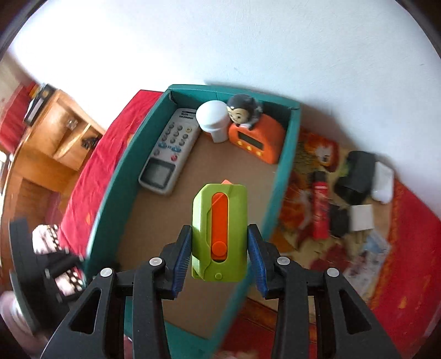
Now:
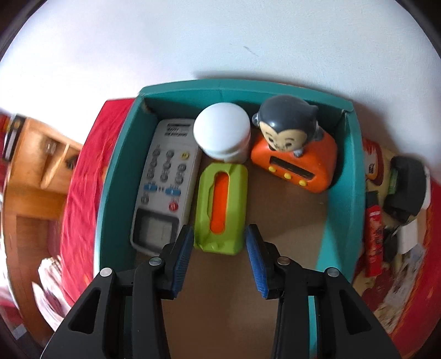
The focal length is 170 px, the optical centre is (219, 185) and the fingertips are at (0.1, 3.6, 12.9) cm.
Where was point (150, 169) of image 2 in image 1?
[164, 135]
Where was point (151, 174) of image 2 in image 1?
[164, 138]
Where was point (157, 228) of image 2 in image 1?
[160, 171]
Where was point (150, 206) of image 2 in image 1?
[159, 157]
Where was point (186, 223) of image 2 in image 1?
[180, 170]
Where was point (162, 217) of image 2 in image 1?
[165, 164]
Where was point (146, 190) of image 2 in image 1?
[159, 147]
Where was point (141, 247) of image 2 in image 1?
[145, 183]
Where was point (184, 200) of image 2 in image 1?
[182, 155]
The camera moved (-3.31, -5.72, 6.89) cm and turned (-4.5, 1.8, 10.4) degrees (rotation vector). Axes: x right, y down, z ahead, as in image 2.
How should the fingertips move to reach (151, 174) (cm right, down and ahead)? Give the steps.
In image 1: (164, 138)
Lens distortion: small
Without the rotation = (164, 138) rotated by (4.5, -1.8, -10.4) degrees = (148, 134)
Disparity in y = 134 − 174 = -40 px
Pixels from centre = 134 − 185 = -51 px
Depth = (focal length × move down − pixels from centre × move ahead) / disparity = (170 × (-5.72) − (-51) × 6.89) / (-40) = (-972.4 − (-351.39)) / (-40) = -621.01 / (-40) = 15.5 cm
Right of the camera ≈ -6.7 cm
Down from the camera ≈ -1.0 cm
From the fingertips = (right, down, depth) − fingertips = (-6.7, -1.0, 15.5) − (0.1, 3.6, 12.9) = (-6.8, -4.6, 2.6) cm
Is that point where the fingertips would close? no
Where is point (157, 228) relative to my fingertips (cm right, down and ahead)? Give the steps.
In image 1: (160, 171)
Lens distortion: small
Without the rotation = (160, 171) rotated by (4.5, -1.8, -10.4) degrees = (151, 169)
Disparity in y = 169 − 228 = -59 px
Pixels from centre = 169 − 185 = -16 px
Depth = (focal length × move down − pixels from centre × move ahead) / disparity = (170 × (-5.72) − (-16) × 6.89) / (-59) = (-972.4 − (-110.24)) / (-59) = -862.16 / (-59) = 14.6 cm
Right of the camera ≈ -5.8 cm
Down from the camera ≈ 4.0 cm
From the fingertips = (right, down, depth) − fingertips = (-5.8, 4.0, 14.6) − (0.1, 3.6, 12.9) = (-5.9, 0.4, 1.7) cm
Is that point where the fingertips would close? no
